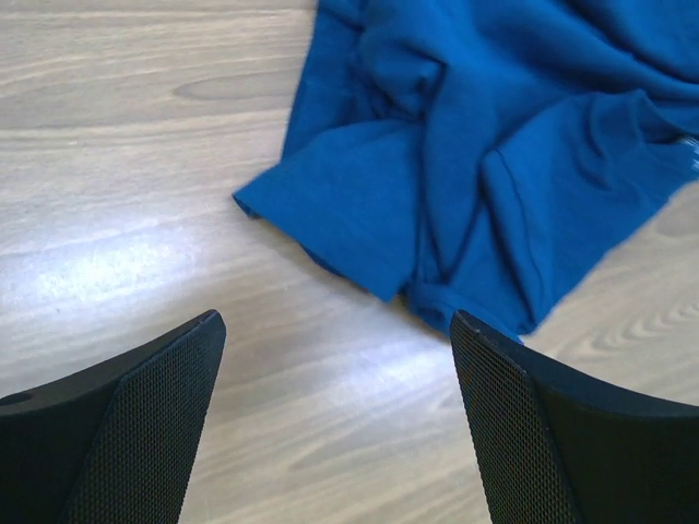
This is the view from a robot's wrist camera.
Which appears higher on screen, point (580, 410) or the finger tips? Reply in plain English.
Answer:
In the picture, the finger tips appear higher than point (580, 410).
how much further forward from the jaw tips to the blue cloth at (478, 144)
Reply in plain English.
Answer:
The forward distance from the fingertips along the gripper's axis to the blue cloth at (478, 144) is 13.0 centimetres.
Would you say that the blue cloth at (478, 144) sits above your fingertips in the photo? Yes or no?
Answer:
Yes.
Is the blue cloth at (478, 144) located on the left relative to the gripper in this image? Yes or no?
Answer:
no
